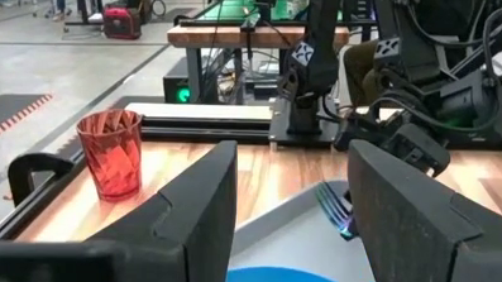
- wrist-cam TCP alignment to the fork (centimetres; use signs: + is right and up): (+9.1, -27.7)
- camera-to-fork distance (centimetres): 52.4
